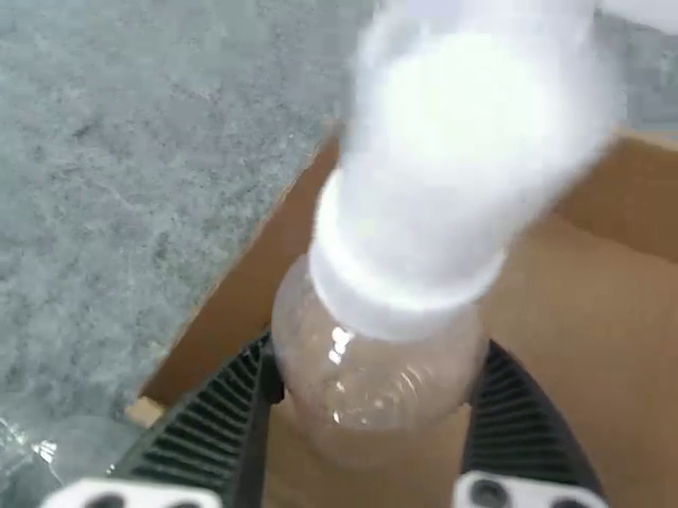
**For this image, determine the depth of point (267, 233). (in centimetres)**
Around 20.3 cm.

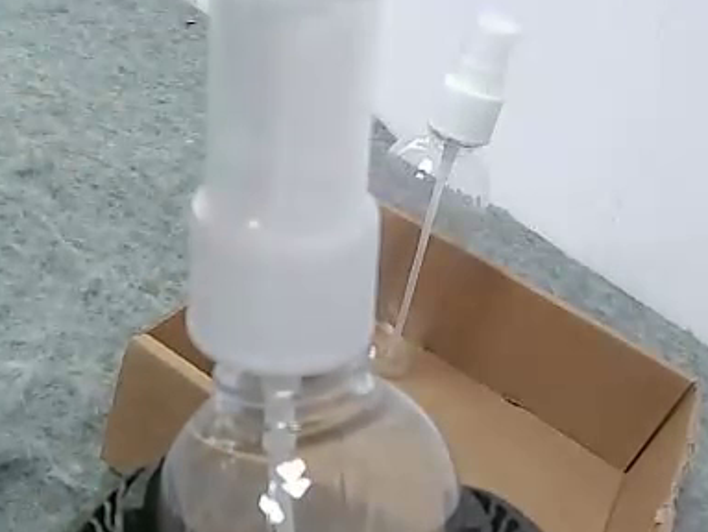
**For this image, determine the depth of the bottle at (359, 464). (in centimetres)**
Around 10.3 cm.

